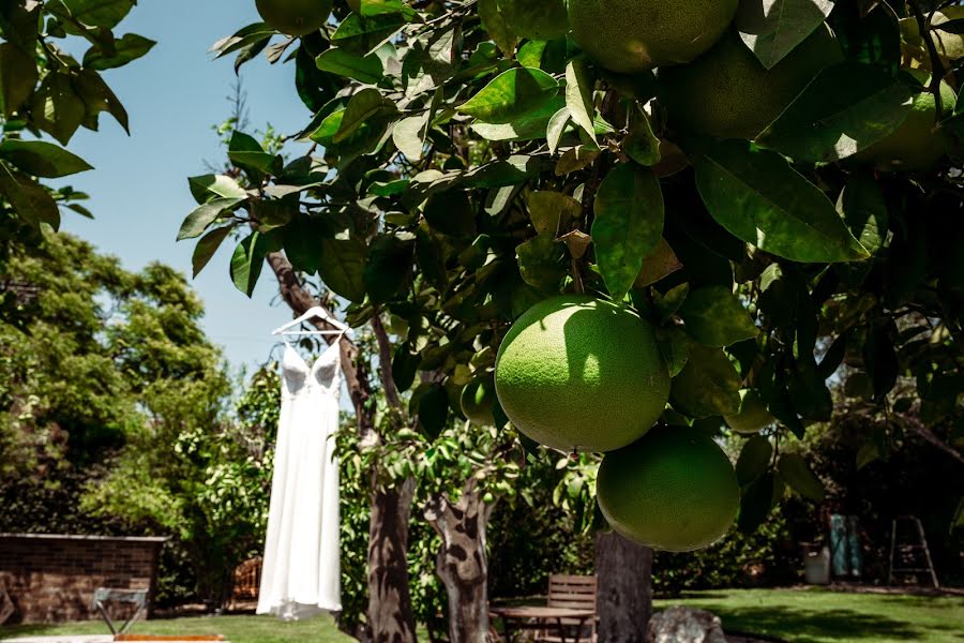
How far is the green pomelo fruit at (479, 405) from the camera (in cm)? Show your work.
Edge pixels: (476, 378), (481, 426)
True span ~ 10.1 cm
Span in the image = sqrt((481 - 476)**2 + (426 - 378)**2) = 48 px
Focal length ~ 850 px
Depth = focal length * true span / span in the image = 850 * 10.1 / 48 = 178.9 cm
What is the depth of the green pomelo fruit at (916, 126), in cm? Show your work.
Edge pixels: (954, 91), (878, 167)
True span ~ 13.3 cm
Span in the image = sqrt((954 - 878)**2 + (167 - 91)**2) = 107 px
Depth = focal length * true span / span in the image = 850 * 13.3 / 107 = 105.7 cm
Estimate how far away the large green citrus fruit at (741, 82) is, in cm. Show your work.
Edge pixels: (674, 127), (830, 31)
True span ~ 18.1 cm
Span in the image = sqrt((830 - 674)**2 + (127 - 31)**2) = 183 px
Depth = focal length * true span / span in the image = 850 * 18.1 / 183 = 84.1 cm
